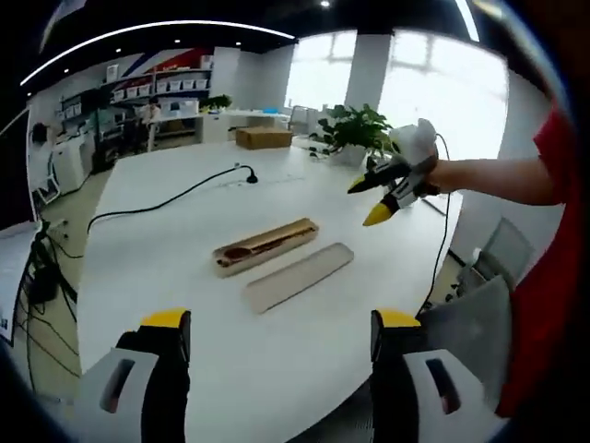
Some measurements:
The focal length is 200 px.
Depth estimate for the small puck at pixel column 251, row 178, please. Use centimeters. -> approx. 62.3 centimeters
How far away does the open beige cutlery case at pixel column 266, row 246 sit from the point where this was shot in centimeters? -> approx. 37.4 centimeters
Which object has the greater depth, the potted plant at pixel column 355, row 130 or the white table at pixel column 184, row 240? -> the potted plant
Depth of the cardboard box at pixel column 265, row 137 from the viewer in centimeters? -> approx. 97.7 centimeters
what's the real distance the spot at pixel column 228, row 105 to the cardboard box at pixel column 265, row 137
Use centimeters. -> approx. 270.9 centimeters
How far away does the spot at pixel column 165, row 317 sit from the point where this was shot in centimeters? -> approx. 8.1 centimeters
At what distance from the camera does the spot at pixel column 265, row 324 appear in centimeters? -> approx. 25.7 centimeters
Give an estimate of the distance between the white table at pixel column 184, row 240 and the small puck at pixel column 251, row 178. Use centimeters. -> approx. 32.9 centimeters
